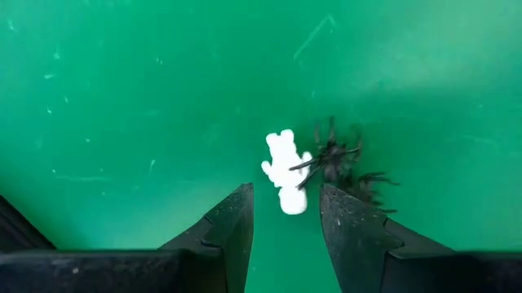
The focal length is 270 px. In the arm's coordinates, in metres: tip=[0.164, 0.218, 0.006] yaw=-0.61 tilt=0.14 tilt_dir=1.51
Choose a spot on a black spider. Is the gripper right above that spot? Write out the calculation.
Black spider: at (330, 159)
Spot straight below the gripper: (287, 192)
Error right in the picture: about 0.018 m
Error up in the picture: about 0.013 m
Picture right, in the arm's axes = (cos(yaw), sin(yaw)) = (cos(-0.61), sin(-0.61)) = (0.820, -0.573)
Picture up, in the arm's axes = (-sin(yaw), cos(yaw)) = (0.573, 0.820)
Move = error right * picture right + error up * picture up = 0.018 * (0.820, -0.573) + 0.013 * (0.573, 0.820) = (0.022, 0.000) m
New position = tip + move = (0.164, 0.218) + (0.022, 0.000) = (0.186, 0.218) m
Distance to move = sqrt(0.022^2 + 0.000^2) = 0.022 m
Lined up (within 0.02 m)? 0.022 >= 0.02, so no
